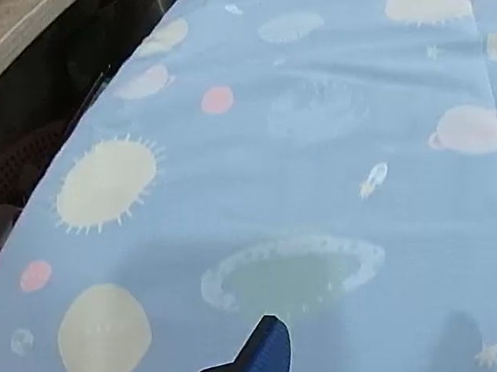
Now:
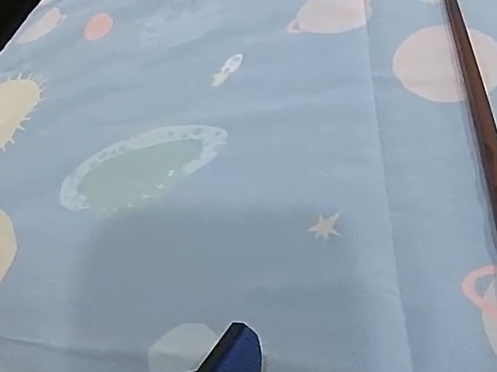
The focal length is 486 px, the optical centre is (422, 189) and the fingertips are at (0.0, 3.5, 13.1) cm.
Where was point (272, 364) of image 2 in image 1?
out of view
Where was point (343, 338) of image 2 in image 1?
out of view
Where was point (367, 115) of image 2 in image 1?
out of view
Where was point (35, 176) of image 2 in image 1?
[166, 261]
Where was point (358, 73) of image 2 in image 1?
out of view
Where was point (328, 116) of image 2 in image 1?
[481, 245]
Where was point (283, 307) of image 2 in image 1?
out of view
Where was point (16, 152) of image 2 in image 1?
[137, 229]
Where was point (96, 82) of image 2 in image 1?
[224, 166]
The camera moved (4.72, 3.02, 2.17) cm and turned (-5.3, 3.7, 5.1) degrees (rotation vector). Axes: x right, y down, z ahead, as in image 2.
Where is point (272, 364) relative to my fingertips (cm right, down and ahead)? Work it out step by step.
In image 1: out of view, so can't triangulate
Estimated depth ≈ 12.3 cm
Right of the camera ≈ -4.1 cm
Down from the camera ≈ 4.8 cm
Offset = (right, down, depth) - fingertips = (-4.1, 4.8, 12.3) - (0.0, 3.5, 13.1) = (-4.1, 1.3, -0.8) cm
Between the fingers? maybe
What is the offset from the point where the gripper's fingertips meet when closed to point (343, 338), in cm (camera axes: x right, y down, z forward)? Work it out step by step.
In image 1: out of view, so can't triangulate
Estimated depth ≈ 12.8 cm
Right of the camera ≈ -2.2 cm
Down from the camera ≈ 4.1 cm
Offset = (right, down, depth) - fingertips = (-2.2, 4.1, 12.8) - (0.0, 3.5, 13.1) = (-2.2, 0.6, -0.3) cm
Between the fingers? maybe
